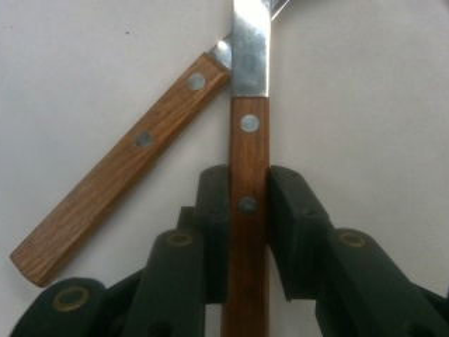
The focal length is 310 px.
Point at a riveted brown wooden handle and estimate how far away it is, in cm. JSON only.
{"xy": [48, 249], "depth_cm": 10.2}
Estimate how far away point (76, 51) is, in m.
0.12
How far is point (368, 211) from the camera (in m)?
0.11
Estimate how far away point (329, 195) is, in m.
0.11
